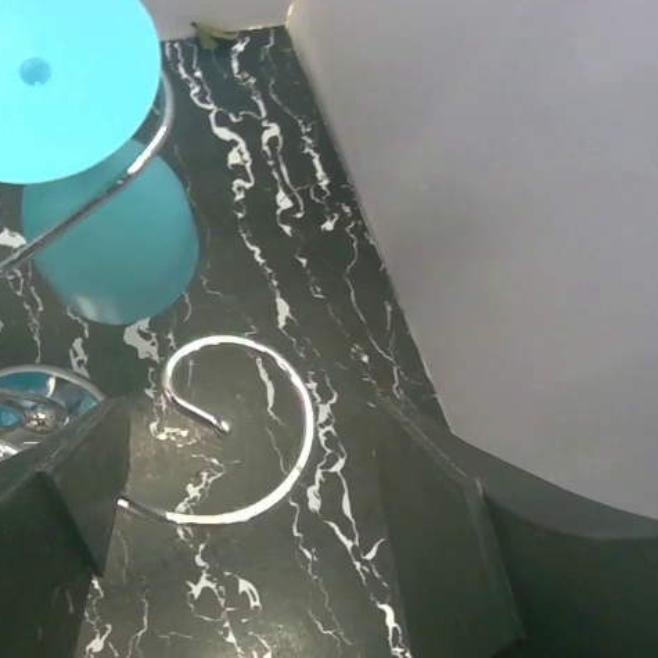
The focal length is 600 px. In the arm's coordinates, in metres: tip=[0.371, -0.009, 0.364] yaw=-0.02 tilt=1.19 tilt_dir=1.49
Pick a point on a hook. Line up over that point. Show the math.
Hook: pixel (233, 340)
Spot straight below the gripper: (169, 489)
Offset right in the picture ≈ 0.049 m
Offset up in the picture ≈ 0.123 m
Picture right, in the arm's axes = (cos(yaw), sin(yaw)) = (cos(-0.02), sin(-0.02)) = (1.000, -0.020)
Picture up, in the arm's axes = (-sin(yaw), cos(yaw)) = (0.020, 1.000)
Move = offset right × picture right + offset up × picture up = 0.049 × (1.000, -0.020) + 0.123 × (0.020, 1.000) = (0.051, 0.122) m
Goal = tip + move = (0.371, -0.009) + (0.051, 0.122) = (0.422, 0.113) m
Distance to move = √(0.051² + 0.122²) = 0.132 m
Lined up before moving (within 0.02 m)? 0.132 ≥ 0.02, so no
